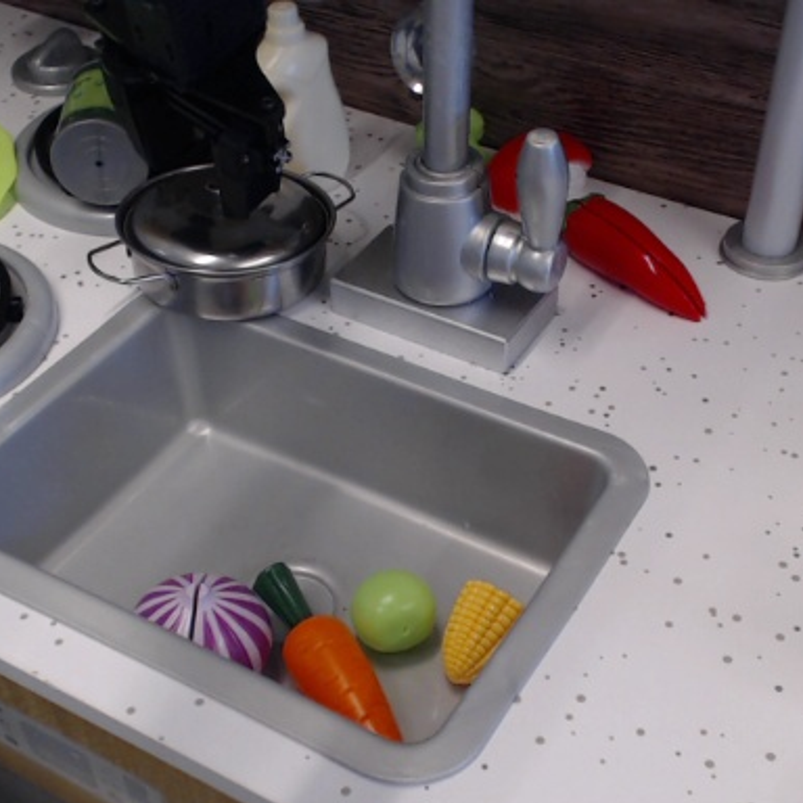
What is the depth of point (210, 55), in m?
0.493
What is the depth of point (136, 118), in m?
0.542
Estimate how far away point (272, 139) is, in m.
0.500
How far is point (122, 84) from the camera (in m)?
0.523
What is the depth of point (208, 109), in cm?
51.4
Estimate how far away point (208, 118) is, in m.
0.515
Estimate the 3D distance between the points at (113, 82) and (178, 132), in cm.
4.7
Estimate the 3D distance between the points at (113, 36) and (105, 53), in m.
0.014
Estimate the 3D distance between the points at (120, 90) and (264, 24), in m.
0.069
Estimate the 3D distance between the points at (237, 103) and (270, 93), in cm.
1.4
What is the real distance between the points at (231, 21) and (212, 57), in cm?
1.5
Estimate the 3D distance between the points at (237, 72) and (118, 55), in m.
0.060
